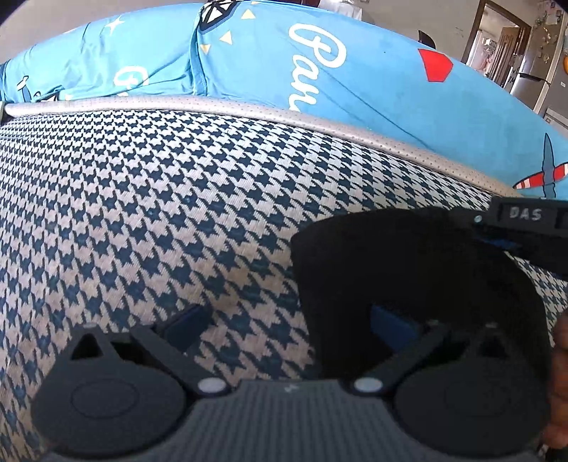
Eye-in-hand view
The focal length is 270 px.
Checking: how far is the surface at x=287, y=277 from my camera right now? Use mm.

Its depth is about 181 millimeters.

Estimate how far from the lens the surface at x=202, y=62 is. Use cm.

Its depth is about 30.4 centimeters.

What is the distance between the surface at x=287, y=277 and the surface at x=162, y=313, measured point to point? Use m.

About 0.088 meters.

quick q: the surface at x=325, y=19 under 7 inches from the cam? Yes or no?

no

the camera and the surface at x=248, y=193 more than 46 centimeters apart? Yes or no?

no

